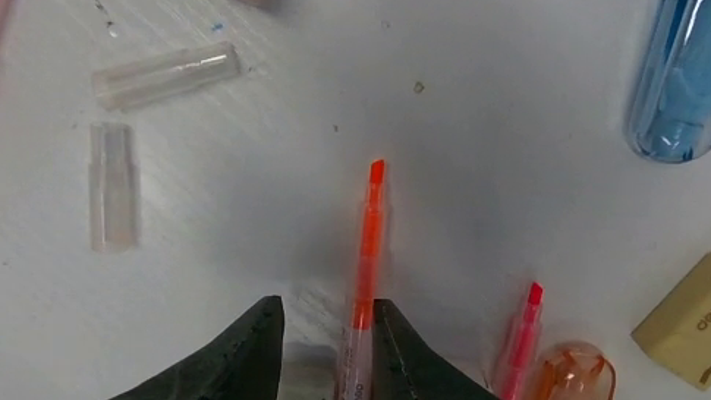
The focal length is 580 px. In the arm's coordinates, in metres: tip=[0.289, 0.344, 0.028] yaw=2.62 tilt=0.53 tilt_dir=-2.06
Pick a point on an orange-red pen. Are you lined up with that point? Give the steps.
Orange-red pen: at (355, 362)
Spot straight below the gripper: (327, 291)
Gap right in the picture ~ 0.008 m
Gap up in the picture ~ -0.020 m
Picture right, in the arm's axes = (cos(yaw), sin(yaw)) = (cos(2.62), sin(2.62)) = (-0.867, 0.498)
Picture up, in the arm's axes = (-sin(yaw), cos(yaw)) = (-0.498, -0.867)
Move = gap right * picture right + gap up * picture up = 0.008 * (-0.867, 0.498) + (-0.020) * (-0.498, -0.867) = (0.003, 0.021) m
New position = tip + move = (0.289, 0.344) + (0.003, 0.021) = (0.292, 0.365) m
Length of the move = sqrt(0.003**2 + 0.021**2) = 0.021 m
Lined up (within 0.02 m)? 0.021 >= 0.02, so no
